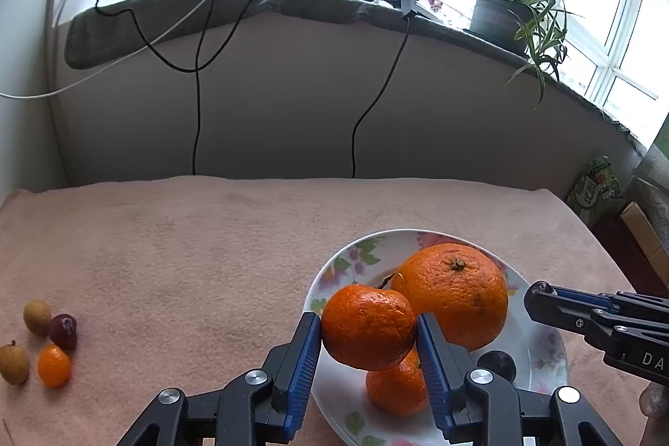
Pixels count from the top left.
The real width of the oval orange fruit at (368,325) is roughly 3.6 cm.
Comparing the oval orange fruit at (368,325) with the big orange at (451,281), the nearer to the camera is the oval orange fruit.
